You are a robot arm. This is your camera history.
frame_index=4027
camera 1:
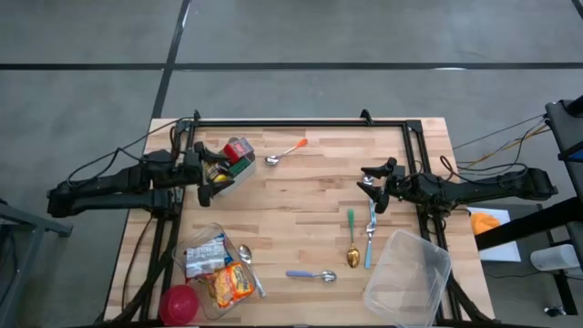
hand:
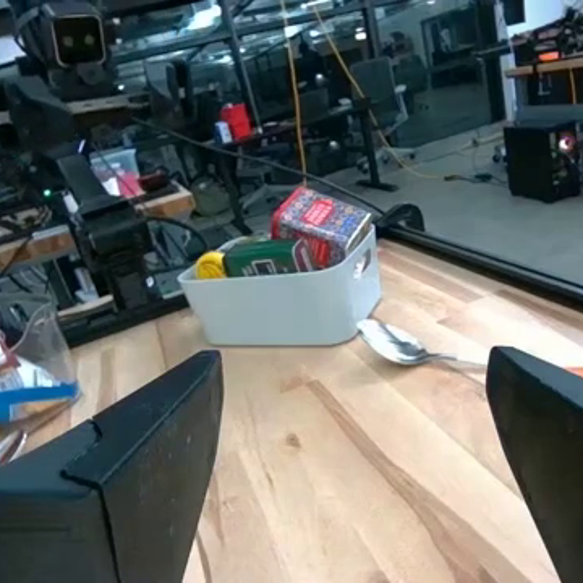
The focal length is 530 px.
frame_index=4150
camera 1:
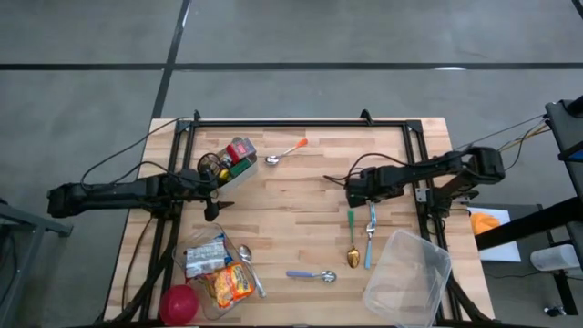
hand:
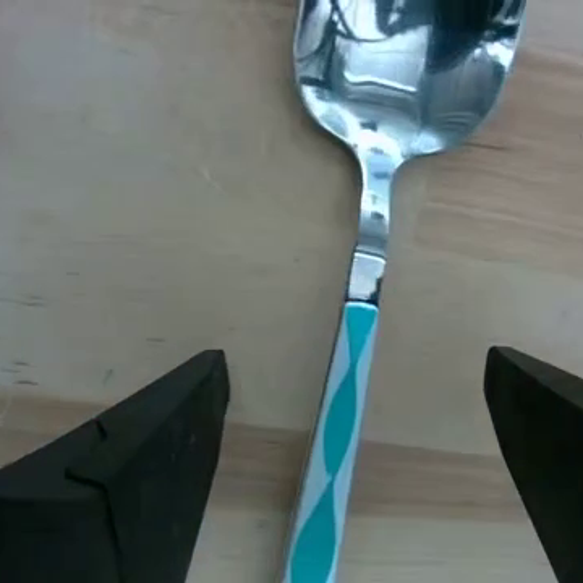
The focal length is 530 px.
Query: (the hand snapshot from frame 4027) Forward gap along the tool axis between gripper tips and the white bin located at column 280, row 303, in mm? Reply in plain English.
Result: It's 386mm.
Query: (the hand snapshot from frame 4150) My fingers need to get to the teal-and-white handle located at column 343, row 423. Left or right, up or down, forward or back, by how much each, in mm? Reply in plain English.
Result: 5mm to the left, 9mm down and 3mm back to reach the teal-and-white handle located at column 343, row 423.
